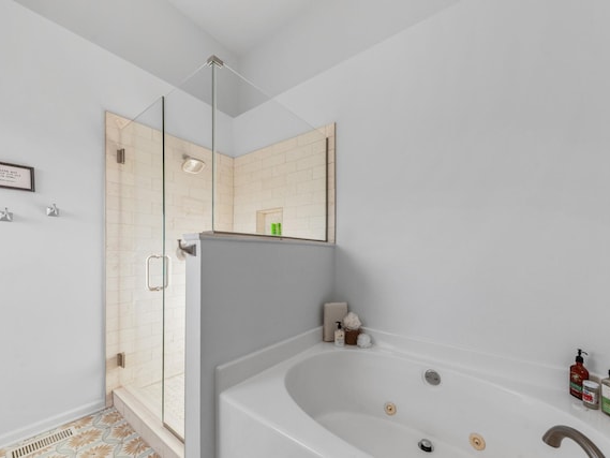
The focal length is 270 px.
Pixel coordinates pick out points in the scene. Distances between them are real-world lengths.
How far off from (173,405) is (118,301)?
93 cm

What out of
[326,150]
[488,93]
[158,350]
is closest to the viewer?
[488,93]

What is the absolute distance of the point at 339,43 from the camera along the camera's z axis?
222cm

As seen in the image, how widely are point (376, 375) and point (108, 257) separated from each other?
1.98 meters

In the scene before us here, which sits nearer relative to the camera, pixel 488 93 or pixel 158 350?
pixel 488 93

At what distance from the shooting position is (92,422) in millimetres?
1773

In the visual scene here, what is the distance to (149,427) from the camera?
61.0 inches

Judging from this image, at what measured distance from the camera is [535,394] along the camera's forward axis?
1196 millimetres

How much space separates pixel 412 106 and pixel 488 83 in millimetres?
410

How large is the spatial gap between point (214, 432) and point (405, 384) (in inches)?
40.8

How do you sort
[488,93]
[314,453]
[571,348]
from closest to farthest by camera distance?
1. [314,453]
2. [571,348]
3. [488,93]

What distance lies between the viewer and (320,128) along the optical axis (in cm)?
217

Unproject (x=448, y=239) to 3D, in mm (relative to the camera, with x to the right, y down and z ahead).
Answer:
(831, 61, 1534)

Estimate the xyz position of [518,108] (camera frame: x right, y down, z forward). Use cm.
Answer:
(109, -61, 135)

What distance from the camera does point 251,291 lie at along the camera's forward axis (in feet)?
4.55

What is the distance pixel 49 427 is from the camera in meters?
1.70

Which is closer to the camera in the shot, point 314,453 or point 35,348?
point 314,453

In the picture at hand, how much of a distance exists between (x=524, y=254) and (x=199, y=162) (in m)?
1.74

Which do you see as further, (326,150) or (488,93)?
(326,150)

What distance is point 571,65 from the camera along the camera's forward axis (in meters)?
1.21

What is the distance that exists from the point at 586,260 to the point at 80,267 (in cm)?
284

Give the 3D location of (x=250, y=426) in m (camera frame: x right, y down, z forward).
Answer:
(-0.21, 0.77, 1.08)

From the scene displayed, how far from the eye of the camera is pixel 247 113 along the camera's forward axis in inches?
73.1
